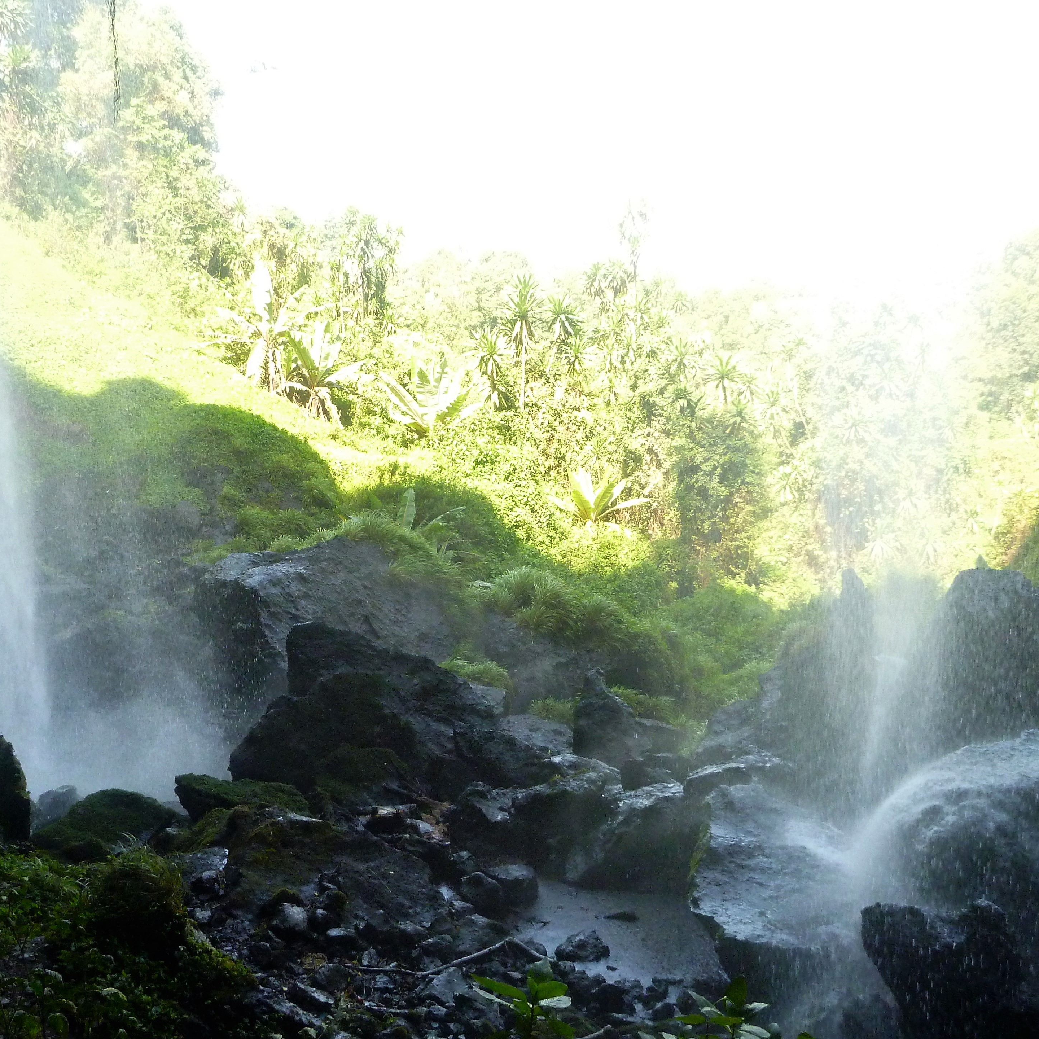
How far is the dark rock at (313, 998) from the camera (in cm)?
515.6
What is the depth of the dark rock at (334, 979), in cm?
564.5
